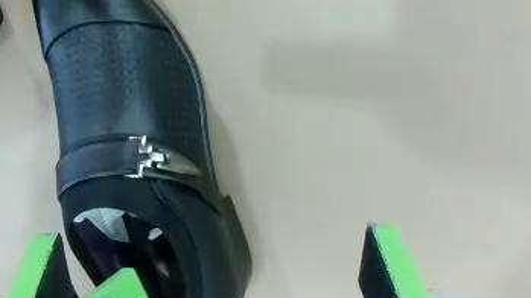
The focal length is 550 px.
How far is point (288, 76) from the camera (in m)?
0.338
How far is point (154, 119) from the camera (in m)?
0.312
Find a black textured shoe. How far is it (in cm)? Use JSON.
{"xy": [143, 206], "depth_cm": 29.1}
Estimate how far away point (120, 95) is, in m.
0.313
